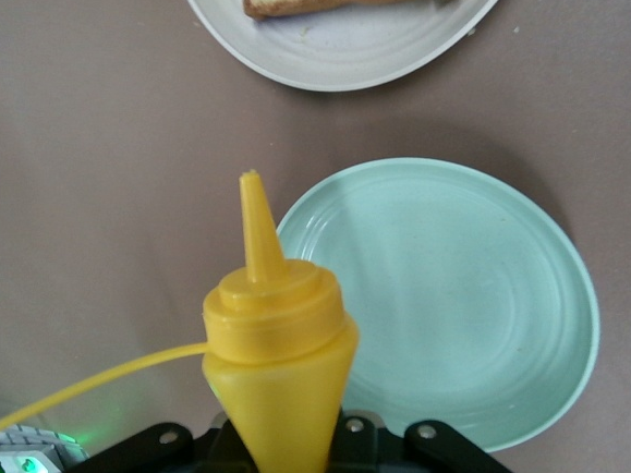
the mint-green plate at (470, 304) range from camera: 10.0 inches
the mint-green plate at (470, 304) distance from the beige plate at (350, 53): 6.3 inches
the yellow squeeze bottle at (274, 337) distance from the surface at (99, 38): 11.6 inches
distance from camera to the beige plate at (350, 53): 8.8 inches
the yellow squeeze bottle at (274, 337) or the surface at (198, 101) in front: The yellow squeeze bottle at (274, 337)
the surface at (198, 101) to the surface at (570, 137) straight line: 8.9 inches
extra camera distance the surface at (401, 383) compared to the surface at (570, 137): 3.4 inches
